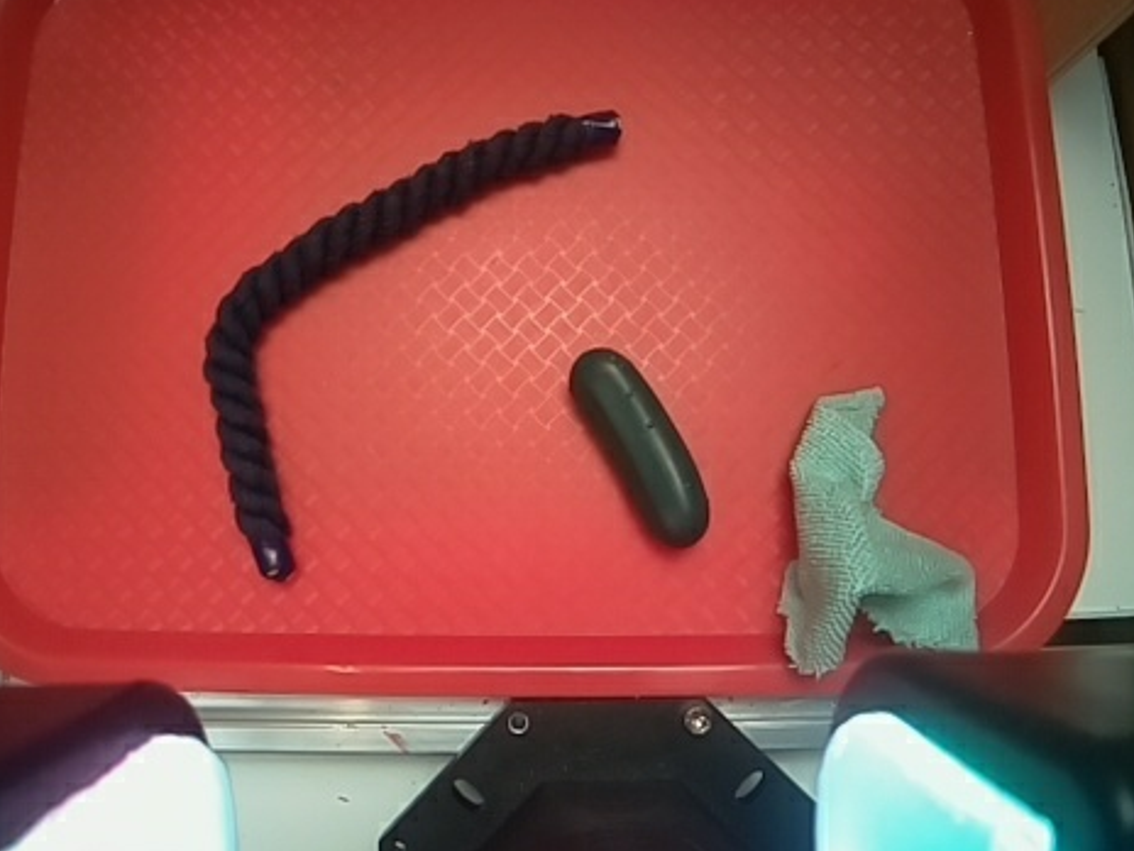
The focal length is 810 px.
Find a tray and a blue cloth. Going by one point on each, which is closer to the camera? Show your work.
Tray: at (487, 651), depth ≈ 28.1 cm
Blue cloth: at (866, 541), depth ≈ 25.5 cm
Compare the depths: 25.5 < 28.1
Answer: blue cloth
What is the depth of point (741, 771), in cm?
26.0
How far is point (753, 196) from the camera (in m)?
0.303
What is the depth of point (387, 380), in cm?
29.9
